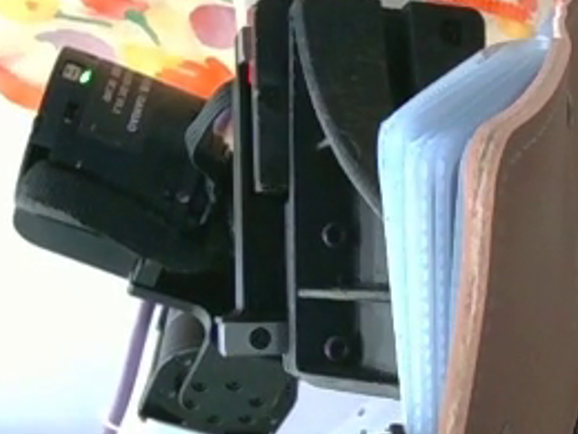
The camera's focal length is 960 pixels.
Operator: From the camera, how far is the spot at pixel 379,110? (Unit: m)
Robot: about 0.245 meters
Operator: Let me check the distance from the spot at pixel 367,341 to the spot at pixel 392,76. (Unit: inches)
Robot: about 2.7 inches
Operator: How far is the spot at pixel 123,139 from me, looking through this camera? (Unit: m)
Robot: about 0.349 meters
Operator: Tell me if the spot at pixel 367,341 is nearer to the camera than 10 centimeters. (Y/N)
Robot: N
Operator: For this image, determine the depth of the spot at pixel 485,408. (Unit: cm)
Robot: about 11.4 centimeters
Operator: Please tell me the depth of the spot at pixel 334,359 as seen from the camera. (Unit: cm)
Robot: about 25.1 centimeters
